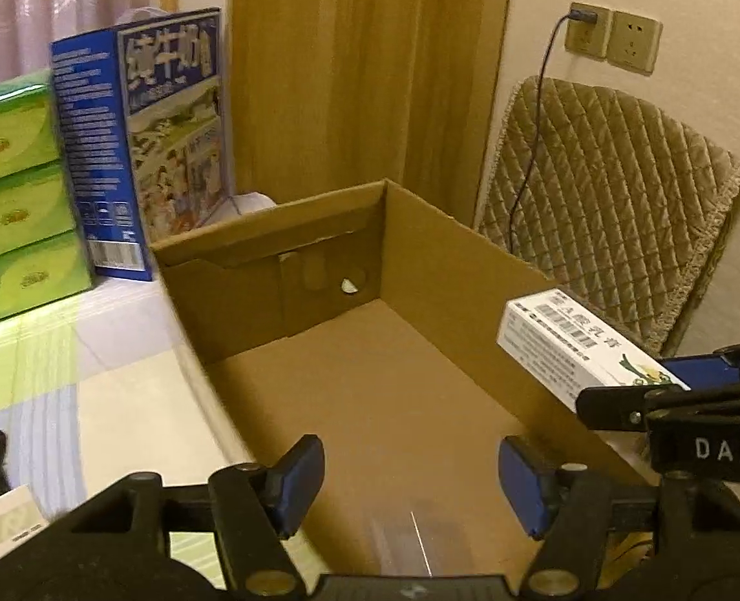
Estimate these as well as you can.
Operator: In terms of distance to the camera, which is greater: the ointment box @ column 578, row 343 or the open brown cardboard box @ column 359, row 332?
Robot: The open brown cardboard box.
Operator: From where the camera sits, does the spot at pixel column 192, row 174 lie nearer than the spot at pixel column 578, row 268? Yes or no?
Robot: Yes.
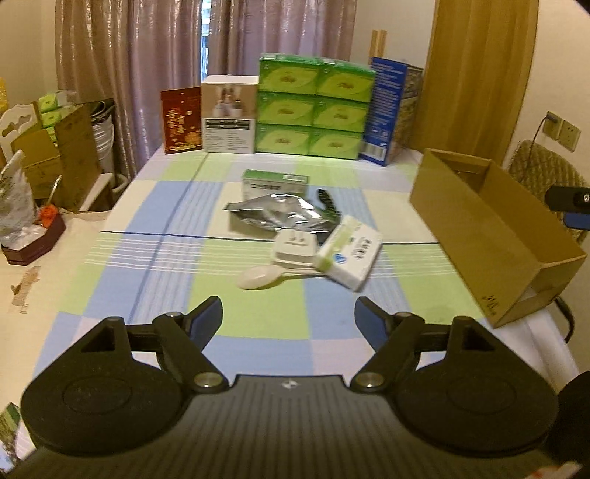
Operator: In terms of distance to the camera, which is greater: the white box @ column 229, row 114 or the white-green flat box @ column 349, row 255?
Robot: The white box.
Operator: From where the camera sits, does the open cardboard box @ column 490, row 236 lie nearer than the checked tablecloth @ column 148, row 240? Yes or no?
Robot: Yes.
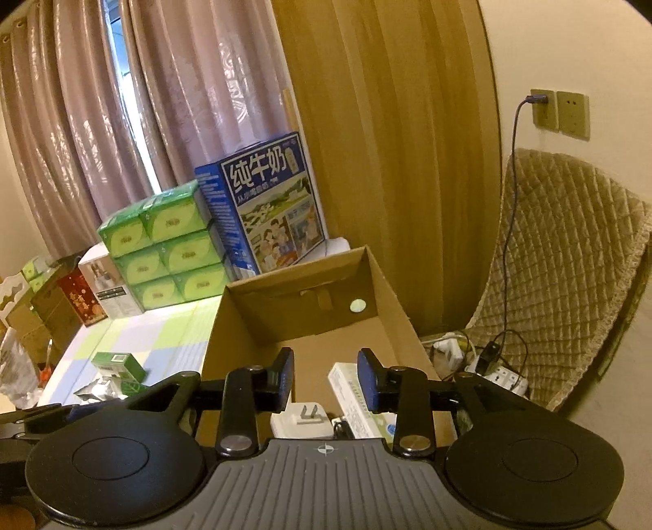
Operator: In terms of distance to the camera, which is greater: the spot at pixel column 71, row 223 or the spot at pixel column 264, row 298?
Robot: The spot at pixel column 71, row 223.
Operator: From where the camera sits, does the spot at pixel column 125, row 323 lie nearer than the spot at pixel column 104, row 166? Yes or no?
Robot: Yes.
